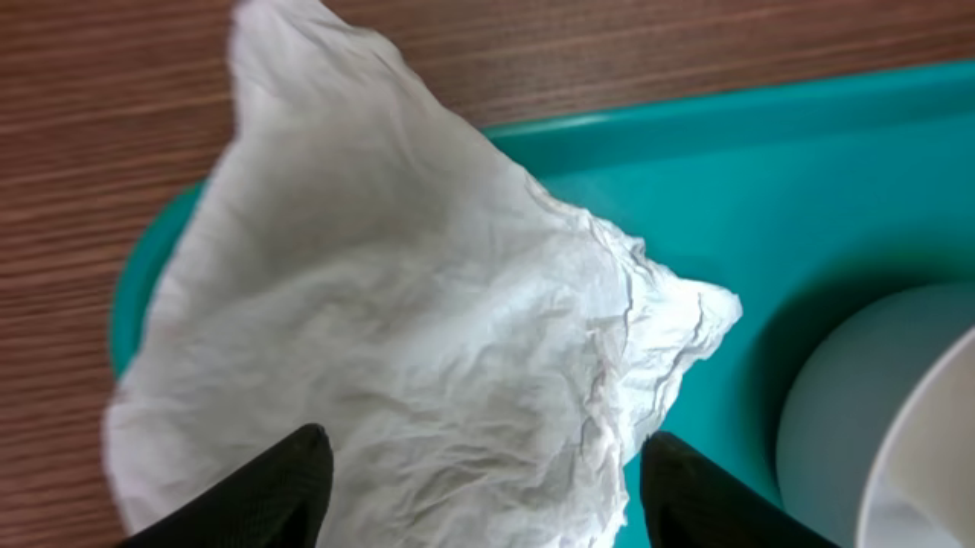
whats the distance to the teal tray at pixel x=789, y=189 from the gripper fingers
Roughly is fine. Say it as you would aloud. twelve centimetres
